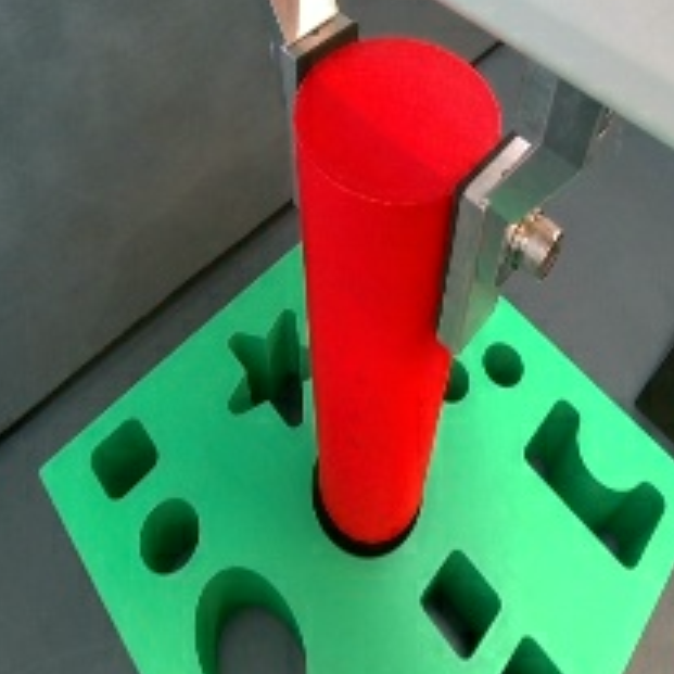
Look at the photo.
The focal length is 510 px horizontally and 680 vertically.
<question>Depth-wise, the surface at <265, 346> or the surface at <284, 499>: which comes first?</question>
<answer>Pretty sure it's the surface at <284, 499>.</answer>
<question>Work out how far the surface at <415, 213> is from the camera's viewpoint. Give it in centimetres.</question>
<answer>It's about 10.9 cm away.</answer>
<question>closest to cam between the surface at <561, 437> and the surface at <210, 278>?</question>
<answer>Looks like the surface at <561, 437>.</answer>
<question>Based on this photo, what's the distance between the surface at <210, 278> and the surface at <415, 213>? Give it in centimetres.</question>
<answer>approx 27.0 cm</answer>
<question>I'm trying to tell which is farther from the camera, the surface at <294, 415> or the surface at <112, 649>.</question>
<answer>I'd go with the surface at <294, 415>.</answer>
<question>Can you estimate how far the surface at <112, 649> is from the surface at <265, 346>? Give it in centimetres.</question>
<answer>13.6 cm</answer>
